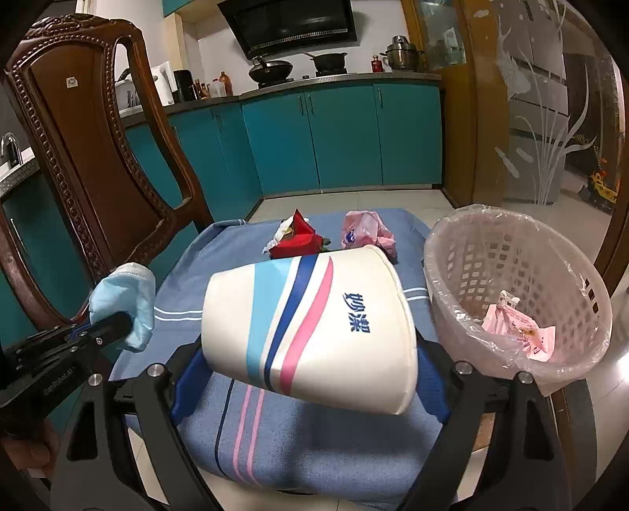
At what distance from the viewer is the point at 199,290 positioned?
1.132ft

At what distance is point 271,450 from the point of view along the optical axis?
0.151m

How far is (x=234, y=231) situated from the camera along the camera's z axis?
481 mm

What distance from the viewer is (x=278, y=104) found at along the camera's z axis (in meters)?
1.269

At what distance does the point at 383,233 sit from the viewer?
0.982ft

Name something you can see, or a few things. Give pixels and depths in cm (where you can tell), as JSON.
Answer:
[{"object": "pink wrapper", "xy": [519, 330]}, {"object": "white paper cup", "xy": [311, 318], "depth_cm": 8.7}, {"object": "pink basket", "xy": [550, 275]}]

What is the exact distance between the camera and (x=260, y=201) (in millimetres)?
1632

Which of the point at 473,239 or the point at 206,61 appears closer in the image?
the point at 473,239

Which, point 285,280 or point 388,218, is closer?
point 285,280

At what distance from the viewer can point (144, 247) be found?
12.28 inches

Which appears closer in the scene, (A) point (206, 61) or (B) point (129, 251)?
(B) point (129, 251)

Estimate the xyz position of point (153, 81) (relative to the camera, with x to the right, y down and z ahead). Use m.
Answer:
(-0.318, -0.349, 0.311)

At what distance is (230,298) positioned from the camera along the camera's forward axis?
3.78 inches

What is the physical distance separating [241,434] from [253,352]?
15.3cm

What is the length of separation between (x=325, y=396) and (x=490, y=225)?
1.171 ft

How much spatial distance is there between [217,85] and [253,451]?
82.10 inches

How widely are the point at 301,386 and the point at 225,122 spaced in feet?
4.620

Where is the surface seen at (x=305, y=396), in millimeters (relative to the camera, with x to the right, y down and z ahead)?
(-2, 54, 81)
